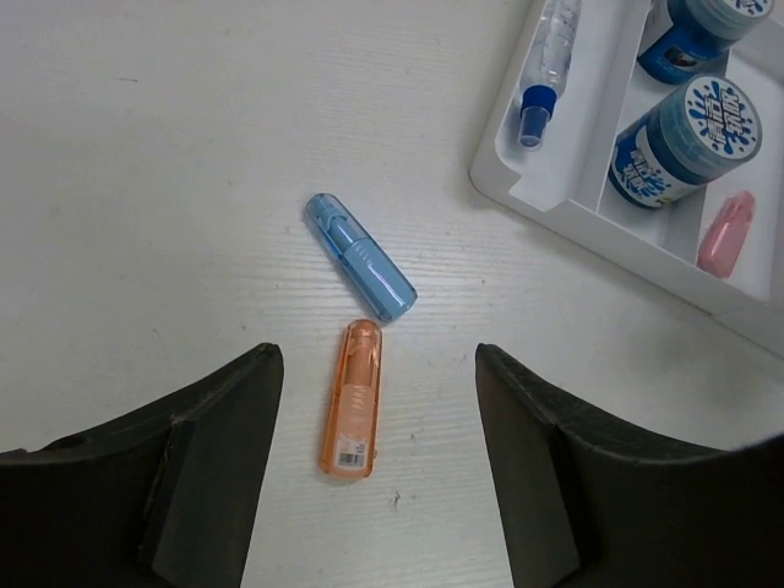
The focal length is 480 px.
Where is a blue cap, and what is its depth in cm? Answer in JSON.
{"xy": [538, 101], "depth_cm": 32.2}
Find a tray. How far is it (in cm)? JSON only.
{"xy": [539, 184], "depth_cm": 33.3}
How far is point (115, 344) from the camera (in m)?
0.24
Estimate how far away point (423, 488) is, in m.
0.26
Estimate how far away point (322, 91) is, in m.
0.30
